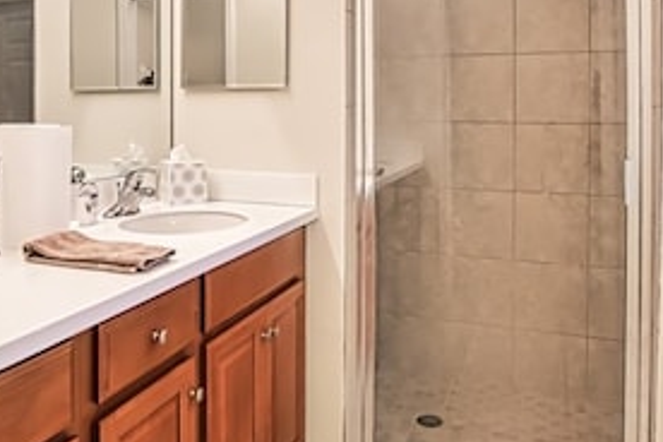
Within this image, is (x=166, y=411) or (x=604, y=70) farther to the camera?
(x=604, y=70)

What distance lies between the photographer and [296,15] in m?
1.95

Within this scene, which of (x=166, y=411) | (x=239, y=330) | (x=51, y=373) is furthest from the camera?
(x=239, y=330)

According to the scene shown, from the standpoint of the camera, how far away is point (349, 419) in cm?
214

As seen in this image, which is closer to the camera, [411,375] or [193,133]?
[193,133]

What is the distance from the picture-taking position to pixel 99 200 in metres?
1.88

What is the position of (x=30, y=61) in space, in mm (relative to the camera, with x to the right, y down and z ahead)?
(-823, -435, 1624)

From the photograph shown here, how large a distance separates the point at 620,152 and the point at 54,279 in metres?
1.73

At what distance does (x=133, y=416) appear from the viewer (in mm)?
1213

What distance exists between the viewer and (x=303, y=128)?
6.61ft

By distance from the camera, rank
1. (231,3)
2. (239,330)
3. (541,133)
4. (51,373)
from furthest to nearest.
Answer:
(541,133), (231,3), (239,330), (51,373)

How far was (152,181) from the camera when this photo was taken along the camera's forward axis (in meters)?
2.10

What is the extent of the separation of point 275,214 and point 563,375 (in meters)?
1.35

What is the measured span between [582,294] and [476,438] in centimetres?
63

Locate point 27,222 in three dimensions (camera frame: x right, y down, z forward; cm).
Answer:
(-68, 0, 139)

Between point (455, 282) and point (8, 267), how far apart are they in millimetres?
1778

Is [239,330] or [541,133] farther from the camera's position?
[541,133]

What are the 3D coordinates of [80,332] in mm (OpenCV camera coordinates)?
(-414, 175, 1053)

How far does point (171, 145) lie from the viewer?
7.18ft

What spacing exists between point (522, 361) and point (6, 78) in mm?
2127

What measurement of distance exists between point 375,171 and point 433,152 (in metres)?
0.38

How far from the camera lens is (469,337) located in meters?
2.68

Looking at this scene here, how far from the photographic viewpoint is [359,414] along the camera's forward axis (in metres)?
2.19
